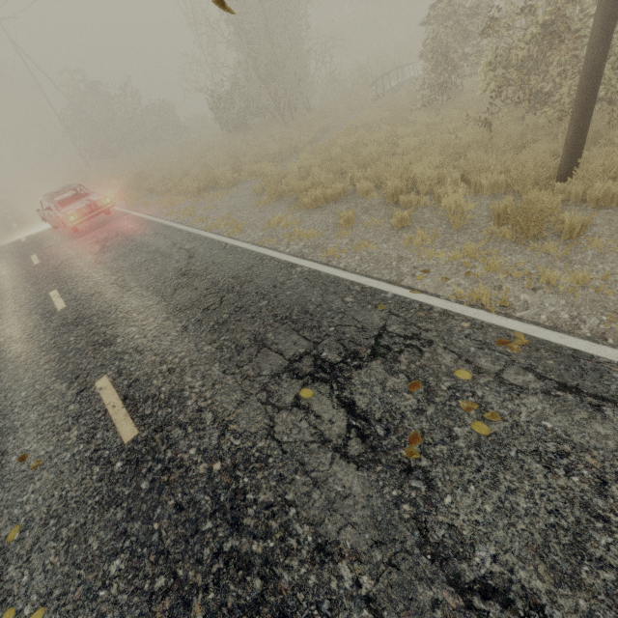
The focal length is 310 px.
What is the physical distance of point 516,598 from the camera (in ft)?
6.04

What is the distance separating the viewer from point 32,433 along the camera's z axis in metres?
4.09

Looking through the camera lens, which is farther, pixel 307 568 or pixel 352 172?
pixel 352 172

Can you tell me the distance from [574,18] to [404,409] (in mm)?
9240

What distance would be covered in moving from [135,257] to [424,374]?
25.7ft

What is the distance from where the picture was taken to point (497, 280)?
13.9ft

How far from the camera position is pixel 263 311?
4.78 metres

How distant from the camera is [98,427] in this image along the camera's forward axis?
150 inches

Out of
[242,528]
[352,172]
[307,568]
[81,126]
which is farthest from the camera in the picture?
[81,126]

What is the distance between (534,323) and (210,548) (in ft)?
12.7

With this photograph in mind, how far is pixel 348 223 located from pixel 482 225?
2.55 m

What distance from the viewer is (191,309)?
535 cm

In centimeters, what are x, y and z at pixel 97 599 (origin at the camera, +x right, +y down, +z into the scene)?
(-167, 228, 243)

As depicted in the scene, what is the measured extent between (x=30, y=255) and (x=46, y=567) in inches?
481

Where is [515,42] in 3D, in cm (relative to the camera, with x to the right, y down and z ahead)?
(455, -587, 682)

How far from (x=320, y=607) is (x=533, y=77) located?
33.4 feet

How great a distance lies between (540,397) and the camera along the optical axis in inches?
107

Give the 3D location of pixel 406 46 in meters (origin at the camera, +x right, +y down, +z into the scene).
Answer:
(7.90, -21.34, 25.16)

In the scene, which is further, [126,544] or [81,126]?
[81,126]

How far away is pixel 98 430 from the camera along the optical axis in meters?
3.78

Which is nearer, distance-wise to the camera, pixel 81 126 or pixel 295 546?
pixel 295 546

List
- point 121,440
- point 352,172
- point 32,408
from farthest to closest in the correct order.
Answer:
point 352,172 → point 32,408 → point 121,440
